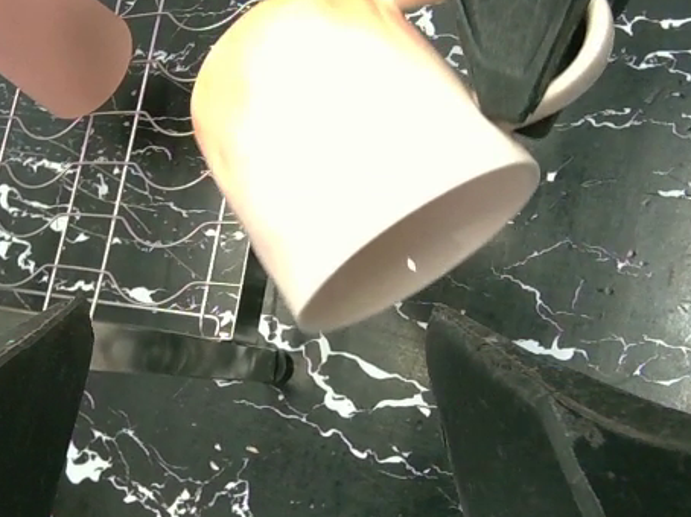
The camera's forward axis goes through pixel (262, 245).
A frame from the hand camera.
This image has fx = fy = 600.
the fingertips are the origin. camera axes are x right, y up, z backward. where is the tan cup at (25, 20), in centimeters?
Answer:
[-13.9, 15.2, -20.1]
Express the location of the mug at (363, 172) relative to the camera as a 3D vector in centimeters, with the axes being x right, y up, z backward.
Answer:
[2.6, 1.9, -15.6]
